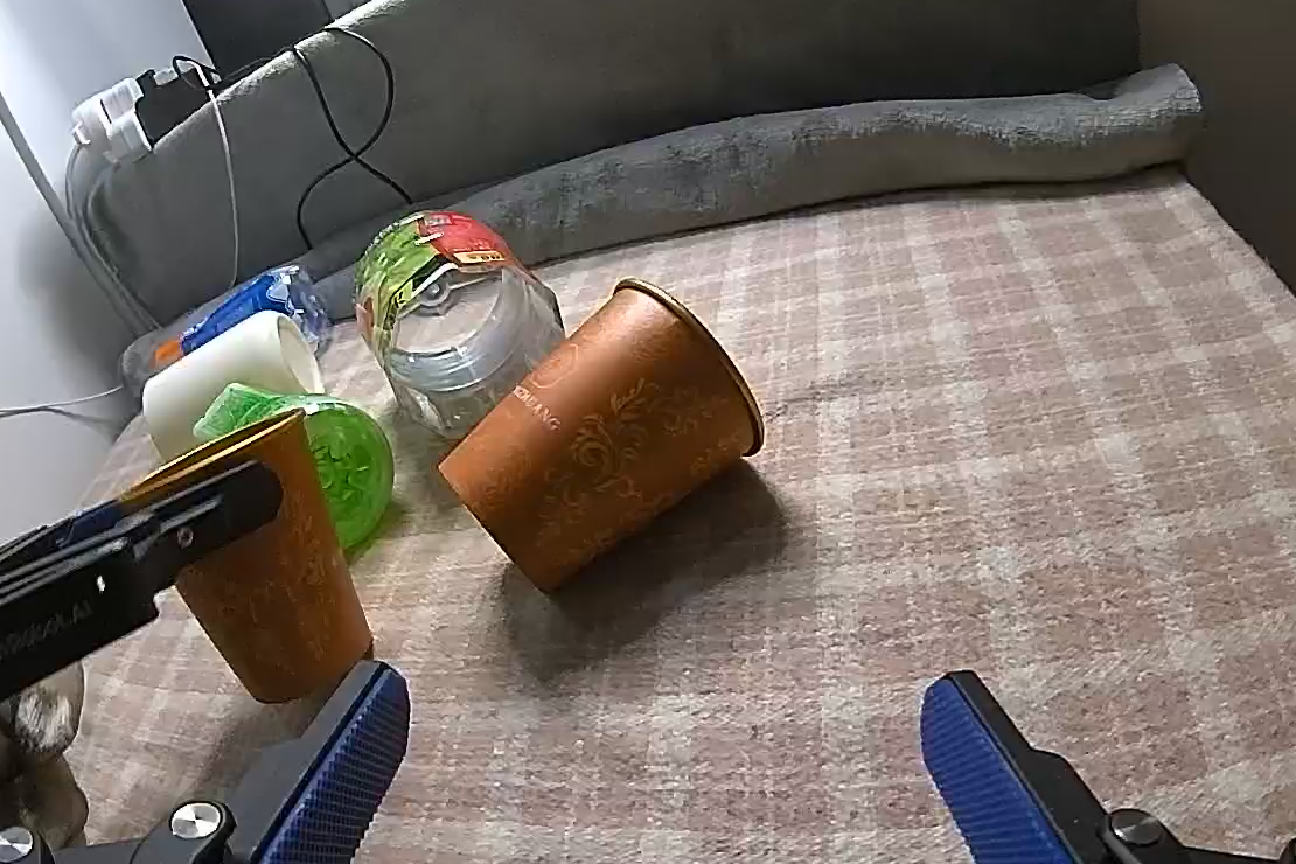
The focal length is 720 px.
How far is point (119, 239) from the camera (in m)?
0.492
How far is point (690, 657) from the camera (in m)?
0.198
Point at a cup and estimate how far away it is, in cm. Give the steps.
Location: (638, 410)
Opposite edges: (490, 534), (716, 342)
Span in pixels = sqrt((716 - 490)^2 + (534 - 342)^2) = 297 px
Actual span: about 8.4 cm
Depth = focal length * actual span / span in pixels = 720 * 8.4 / 297 = 20.4 cm
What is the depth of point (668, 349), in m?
0.201
